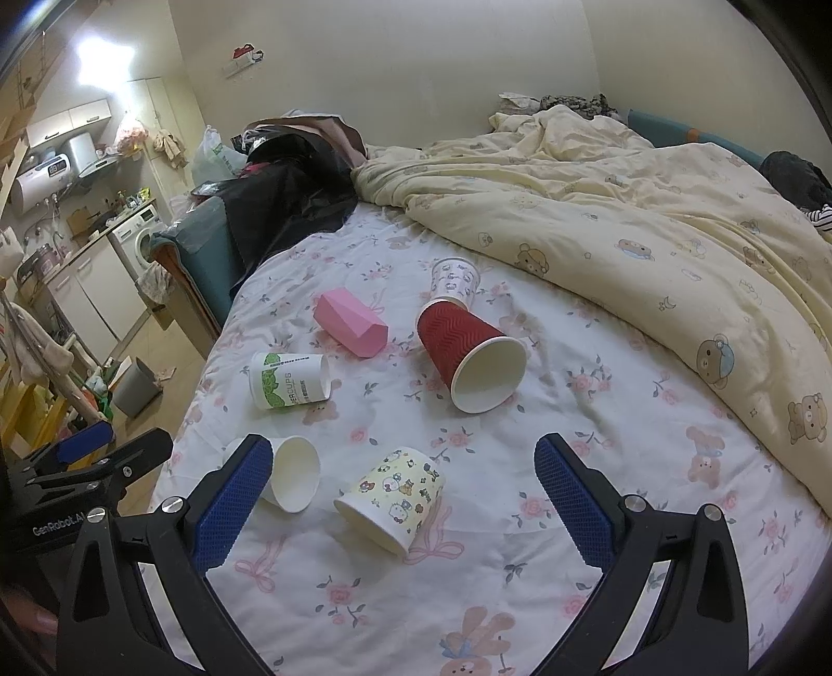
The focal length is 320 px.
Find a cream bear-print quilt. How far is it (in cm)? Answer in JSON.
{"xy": [535, 186], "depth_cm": 58.3}
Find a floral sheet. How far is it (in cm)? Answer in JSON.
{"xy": [489, 585], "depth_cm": 18.9}
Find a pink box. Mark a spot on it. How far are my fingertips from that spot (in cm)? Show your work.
Where the fingertips would meet: at (405, 434), depth ≈ 12.9 cm
Pink box: at (345, 317), depth ≈ 39.8 cm
Ahead = object depth - fingertip depth = 39.8 - 12.9 = 26.9 cm
Right of the fingertips ≈ -7.4 cm
Down from the fingertips ≈ -7.2 cm
Total distance = √(ahead² + right² + down²) = √(26.9² + (-7.4)² + (-7.2)²) = 28.8 cm
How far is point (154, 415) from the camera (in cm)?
112.7
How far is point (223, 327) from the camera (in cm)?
55.7
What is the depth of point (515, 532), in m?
0.217
